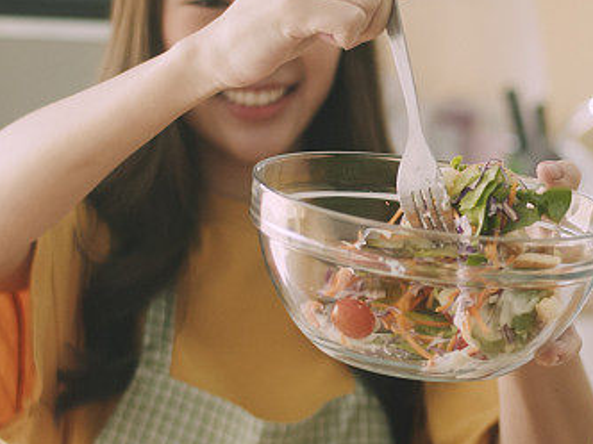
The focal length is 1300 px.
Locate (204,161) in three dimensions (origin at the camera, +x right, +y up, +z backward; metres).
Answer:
(-0.08, 0.06, -1.21)

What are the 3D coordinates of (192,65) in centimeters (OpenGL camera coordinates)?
(-6, 9, -79)

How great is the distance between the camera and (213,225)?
3.94 feet

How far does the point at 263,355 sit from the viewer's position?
45.9 inches

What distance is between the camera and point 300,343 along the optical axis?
1.18 m

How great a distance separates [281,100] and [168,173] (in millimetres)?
135

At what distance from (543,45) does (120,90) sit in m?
2.04

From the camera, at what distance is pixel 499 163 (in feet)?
2.45

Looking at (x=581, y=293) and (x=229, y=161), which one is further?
(x=229, y=161)

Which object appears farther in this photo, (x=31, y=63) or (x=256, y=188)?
(x=31, y=63)

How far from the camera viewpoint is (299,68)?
3.60 feet

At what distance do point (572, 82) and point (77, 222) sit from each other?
6.04 feet

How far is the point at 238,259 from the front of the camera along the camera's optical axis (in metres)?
1.19

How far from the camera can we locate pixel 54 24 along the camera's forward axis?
1742 millimetres

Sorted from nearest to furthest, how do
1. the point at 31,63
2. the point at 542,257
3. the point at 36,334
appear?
the point at 542,257
the point at 36,334
the point at 31,63

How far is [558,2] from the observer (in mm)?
2733

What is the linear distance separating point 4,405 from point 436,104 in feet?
5.08

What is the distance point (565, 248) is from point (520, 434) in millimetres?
403

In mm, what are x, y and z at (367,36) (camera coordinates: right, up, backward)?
(40, 105, -736)

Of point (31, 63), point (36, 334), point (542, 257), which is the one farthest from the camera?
point (31, 63)

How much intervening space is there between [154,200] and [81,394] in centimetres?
18

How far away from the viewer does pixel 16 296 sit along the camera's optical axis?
1102 millimetres
